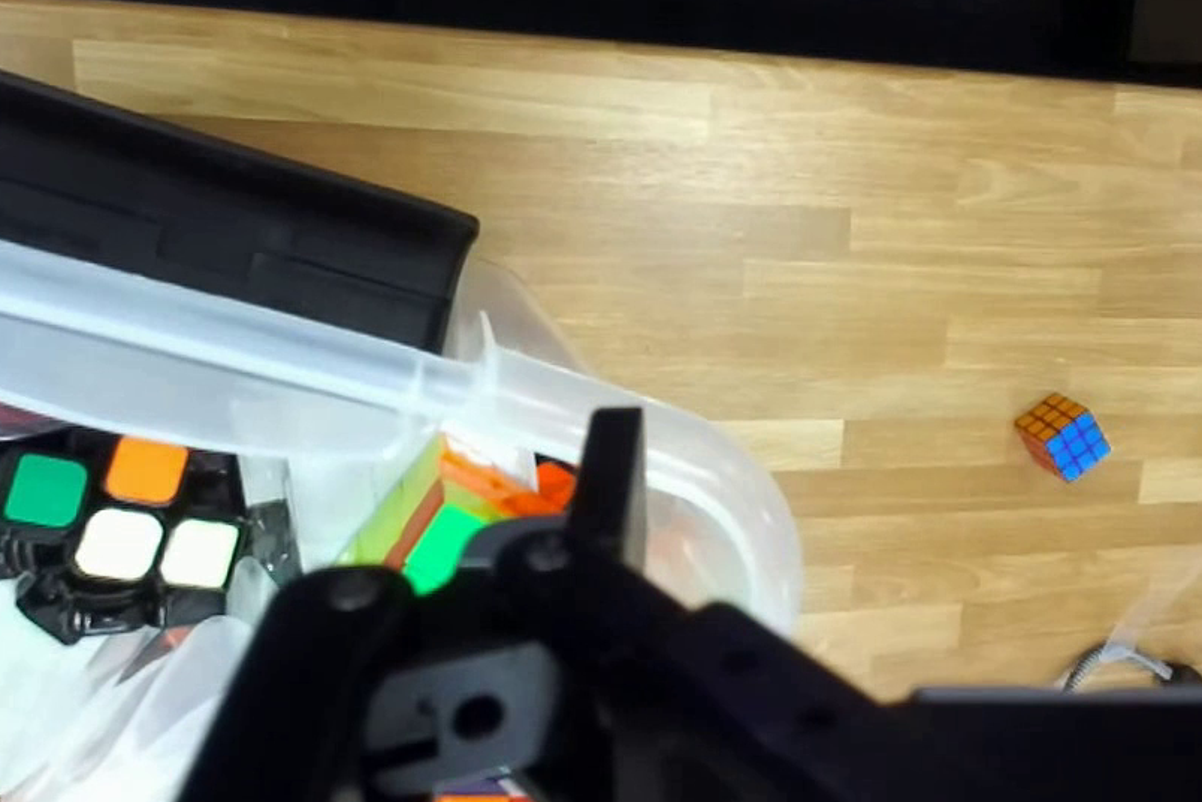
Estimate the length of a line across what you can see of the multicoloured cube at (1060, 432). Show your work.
Real span: about 4.3 cm
Endpoints: (1038, 402), (1088, 470)
Span in pixels = sqrt((1088 - 1038)^2 + (470 - 402)^2) = 84 px
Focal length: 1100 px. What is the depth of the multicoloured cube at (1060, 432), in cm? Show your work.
Depth = focal length * real span / span in pixels = 1100 * 4.3 / 84 = 56.3 cm
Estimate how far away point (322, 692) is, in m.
0.093
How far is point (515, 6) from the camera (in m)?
1.209
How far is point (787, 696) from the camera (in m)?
0.087
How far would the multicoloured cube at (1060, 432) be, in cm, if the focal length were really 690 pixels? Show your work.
Depth = focal length * real span / span in pixels = 690 * 4.3 / 84 = 35.3 cm
